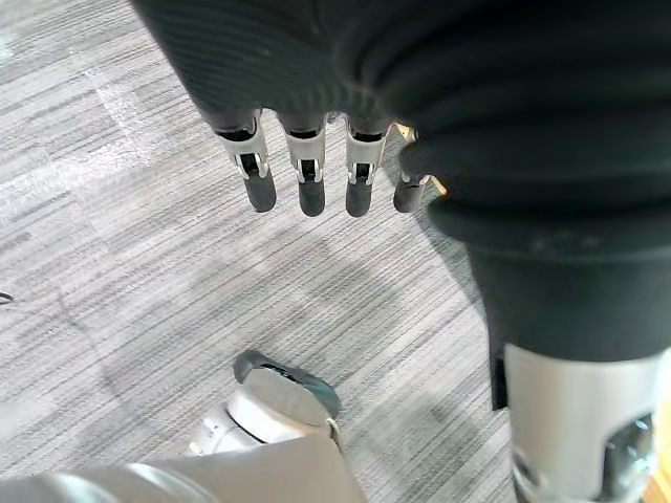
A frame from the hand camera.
Input: depth from camera for the point at column 76, row 172
Give it in inches. Digits only.
Output: 19.9
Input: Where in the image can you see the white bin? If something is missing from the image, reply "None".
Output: None
Input: From this vantage point, how far off is the grey striped carpet floor at column 126, row 262, in inches? Digits only. If something is missing from the image, reply "None".
Output: 19.3
Input: What is the distance between the point at column 237, row 285 and the point at column 65, row 247, measured point to point, in inches? Digits only.
Output: 10.2
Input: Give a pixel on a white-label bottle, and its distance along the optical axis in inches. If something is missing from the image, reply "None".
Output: None
